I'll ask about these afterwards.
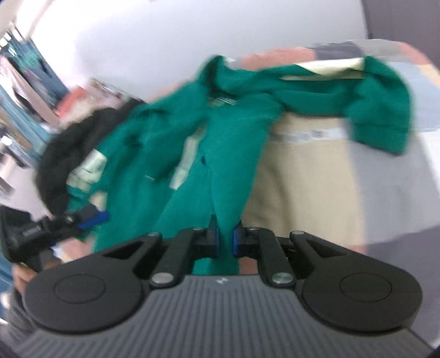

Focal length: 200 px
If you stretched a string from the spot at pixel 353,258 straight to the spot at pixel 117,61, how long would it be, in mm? 2028
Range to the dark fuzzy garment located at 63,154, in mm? 636
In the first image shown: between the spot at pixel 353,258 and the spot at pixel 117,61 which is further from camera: spot at pixel 117,61
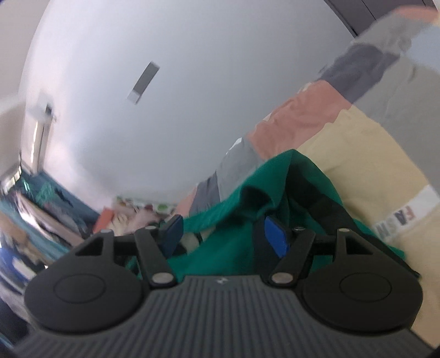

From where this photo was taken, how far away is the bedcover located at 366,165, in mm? 200
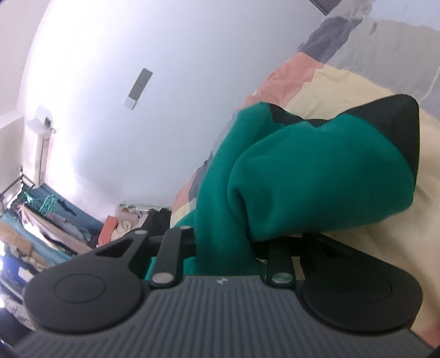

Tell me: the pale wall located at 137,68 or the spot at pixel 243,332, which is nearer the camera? spot at pixel 243,332
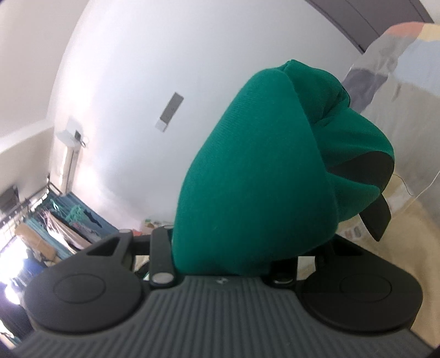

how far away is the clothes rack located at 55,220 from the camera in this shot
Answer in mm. 1444
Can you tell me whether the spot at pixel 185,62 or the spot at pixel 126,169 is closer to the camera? spot at pixel 185,62
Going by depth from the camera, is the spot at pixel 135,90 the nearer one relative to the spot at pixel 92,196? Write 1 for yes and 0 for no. 1
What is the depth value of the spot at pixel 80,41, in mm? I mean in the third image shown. 1116
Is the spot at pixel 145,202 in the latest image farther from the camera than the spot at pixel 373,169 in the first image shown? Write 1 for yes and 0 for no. 1
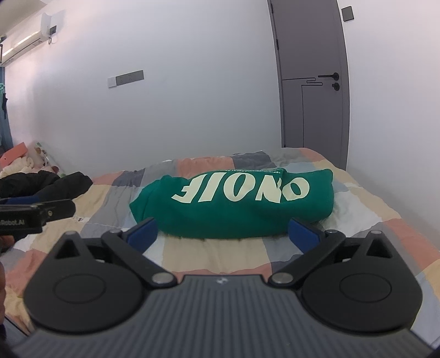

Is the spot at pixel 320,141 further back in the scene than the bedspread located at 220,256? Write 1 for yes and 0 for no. 1
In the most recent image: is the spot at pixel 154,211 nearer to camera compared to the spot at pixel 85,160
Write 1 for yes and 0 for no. 1
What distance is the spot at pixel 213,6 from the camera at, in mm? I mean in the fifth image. 1308
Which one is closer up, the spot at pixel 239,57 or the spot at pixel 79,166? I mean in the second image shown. spot at pixel 239,57
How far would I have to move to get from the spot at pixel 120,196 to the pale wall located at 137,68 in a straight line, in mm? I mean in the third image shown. 1305
